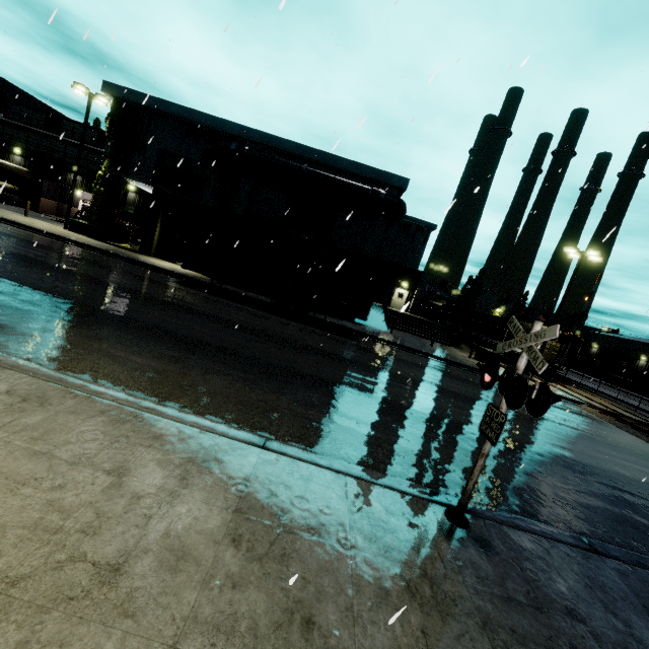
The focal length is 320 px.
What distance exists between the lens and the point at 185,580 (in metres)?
2.54

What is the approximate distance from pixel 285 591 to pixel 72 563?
1.63 m

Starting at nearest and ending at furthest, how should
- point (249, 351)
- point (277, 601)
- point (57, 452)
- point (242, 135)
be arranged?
point (277, 601), point (57, 452), point (249, 351), point (242, 135)

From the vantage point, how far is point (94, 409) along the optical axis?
4.29 metres

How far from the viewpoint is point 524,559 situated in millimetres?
4039

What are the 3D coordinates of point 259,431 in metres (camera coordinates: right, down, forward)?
(-1.12, 1.83, 5.54)

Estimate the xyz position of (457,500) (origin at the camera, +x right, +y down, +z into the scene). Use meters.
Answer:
(1.98, 2.62, 4.82)

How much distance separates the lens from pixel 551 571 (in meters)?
3.97

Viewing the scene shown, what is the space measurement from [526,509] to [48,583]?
6.73 m

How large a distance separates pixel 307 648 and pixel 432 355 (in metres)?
19.1

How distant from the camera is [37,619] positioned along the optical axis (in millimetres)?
2033

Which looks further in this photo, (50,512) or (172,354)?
(172,354)

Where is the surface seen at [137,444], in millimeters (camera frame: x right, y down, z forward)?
(-2234, 1435, 3875)

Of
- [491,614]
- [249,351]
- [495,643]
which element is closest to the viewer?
[495,643]

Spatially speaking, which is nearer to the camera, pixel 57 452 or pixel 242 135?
pixel 57 452

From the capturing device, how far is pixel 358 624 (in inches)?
103

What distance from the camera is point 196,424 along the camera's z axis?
463cm

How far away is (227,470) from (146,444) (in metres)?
1.03

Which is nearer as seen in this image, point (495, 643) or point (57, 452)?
point (495, 643)

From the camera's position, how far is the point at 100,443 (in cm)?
370

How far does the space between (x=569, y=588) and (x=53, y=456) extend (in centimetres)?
589

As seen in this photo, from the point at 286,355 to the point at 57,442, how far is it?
736cm

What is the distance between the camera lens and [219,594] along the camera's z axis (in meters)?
2.51
